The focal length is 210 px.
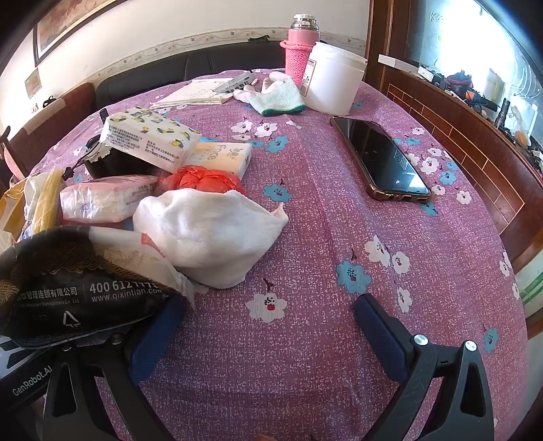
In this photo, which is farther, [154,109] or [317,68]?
[154,109]

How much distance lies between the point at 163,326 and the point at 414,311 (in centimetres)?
14.4

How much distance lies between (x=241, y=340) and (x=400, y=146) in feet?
0.924

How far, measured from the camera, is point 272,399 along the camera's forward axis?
0.080m

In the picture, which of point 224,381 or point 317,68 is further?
point 317,68

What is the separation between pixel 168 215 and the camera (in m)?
0.088

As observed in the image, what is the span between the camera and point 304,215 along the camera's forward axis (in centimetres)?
15.0

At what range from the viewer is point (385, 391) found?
0.250ft

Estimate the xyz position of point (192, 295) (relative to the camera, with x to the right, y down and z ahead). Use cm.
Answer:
(-4.3, 3.5, 11.0)

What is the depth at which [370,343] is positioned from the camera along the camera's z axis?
8.5 centimetres

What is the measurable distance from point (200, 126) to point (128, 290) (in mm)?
249

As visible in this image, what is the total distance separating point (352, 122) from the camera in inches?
9.44

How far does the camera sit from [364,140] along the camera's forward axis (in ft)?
0.695

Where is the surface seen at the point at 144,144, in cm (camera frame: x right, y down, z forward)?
(-8.7, -6.3, 11.7)

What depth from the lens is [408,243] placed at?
13.6 cm

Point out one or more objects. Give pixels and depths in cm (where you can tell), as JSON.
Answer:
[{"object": "phone", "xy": [384, 159], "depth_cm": 18.9}, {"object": "red bag", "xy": [200, 180], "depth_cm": 12.7}, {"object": "white cloth", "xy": [210, 234], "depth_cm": 9.6}, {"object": "black packet", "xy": [68, 288]}]

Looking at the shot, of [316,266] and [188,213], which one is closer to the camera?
[188,213]

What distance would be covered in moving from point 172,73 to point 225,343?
1578 millimetres
